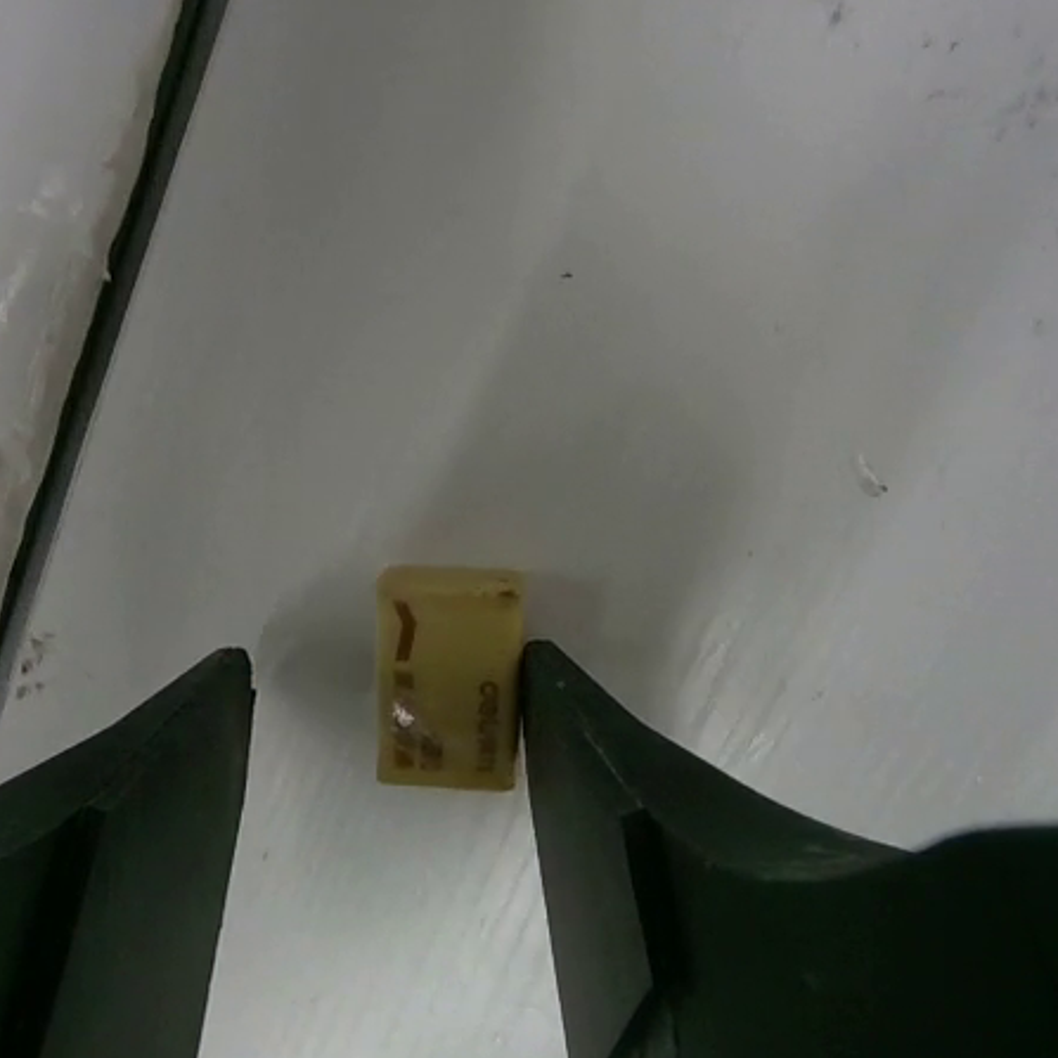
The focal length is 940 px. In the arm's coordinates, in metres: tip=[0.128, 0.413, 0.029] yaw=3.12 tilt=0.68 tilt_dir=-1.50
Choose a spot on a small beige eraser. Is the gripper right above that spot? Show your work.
Small beige eraser: pixel (448, 621)
Going straight down, the gripper lands at: (386, 667)
Gap right in the picture ≈ 0.010 m
Gap up in the picture ≈ 0.009 m
Picture right, in the arm's axes = (cos(yaw), sin(yaw)) = (cos(3.12), sin(3.12)) = (-1.000, 0.022)
Picture up, in the arm's axes = (-sin(yaw), cos(yaw)) = (-0.022, -1.000)
Move = gap right × picture right + gap up × picture up = 0.010 × (-1.000, 0.022) + 0.009 × (-0.022, -1.000) = (-0.010, -0.009) m
Target = tip + move = (0.128, 0.413) + (-0.010, -0.009) = (0.118, 0.404) m
Distance to move = √((-0.010)² + (-0.009)²) = 0.013 m
Lined up (within 0.02 m)? 0.013 < 0.02, so yes
